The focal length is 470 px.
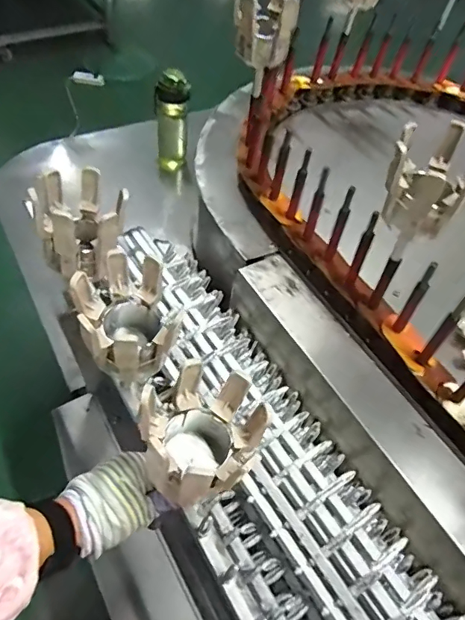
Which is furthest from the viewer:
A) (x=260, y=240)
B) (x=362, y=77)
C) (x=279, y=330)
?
(x=362, y=77)

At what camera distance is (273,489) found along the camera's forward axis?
0.54 metres

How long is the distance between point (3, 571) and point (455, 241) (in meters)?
1.22

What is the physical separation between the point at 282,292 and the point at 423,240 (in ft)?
2.34

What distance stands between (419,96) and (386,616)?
3.646 ft

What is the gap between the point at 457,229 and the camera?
1.22 metres

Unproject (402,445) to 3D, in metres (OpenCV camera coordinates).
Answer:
(0.287, 0.229, 0.779)

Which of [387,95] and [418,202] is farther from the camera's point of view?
[387,95]

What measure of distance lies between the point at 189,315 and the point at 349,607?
0.42 meters

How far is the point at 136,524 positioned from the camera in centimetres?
41.5

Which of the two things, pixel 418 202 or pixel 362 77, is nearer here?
pixel 418 202

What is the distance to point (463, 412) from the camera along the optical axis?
1.926 feet

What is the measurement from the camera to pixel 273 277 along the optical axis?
75.1cm

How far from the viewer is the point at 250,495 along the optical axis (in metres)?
0.54

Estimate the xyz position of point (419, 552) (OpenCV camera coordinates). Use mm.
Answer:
(240, 313, 585)

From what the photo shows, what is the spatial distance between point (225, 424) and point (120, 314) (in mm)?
160

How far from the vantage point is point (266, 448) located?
0.57 metres

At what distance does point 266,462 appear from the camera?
1.837 feet

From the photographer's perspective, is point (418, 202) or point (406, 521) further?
point (406, 521)

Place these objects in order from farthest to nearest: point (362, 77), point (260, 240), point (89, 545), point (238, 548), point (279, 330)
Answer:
point (362, 77) > point (260, 240) > point (279, 330) > point (238, 548) > point (89, 545)

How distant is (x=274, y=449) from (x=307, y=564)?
131 millimetres

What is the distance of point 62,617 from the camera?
106.9cm

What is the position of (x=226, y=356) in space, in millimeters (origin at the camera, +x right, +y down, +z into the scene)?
(-9, 66, 653)
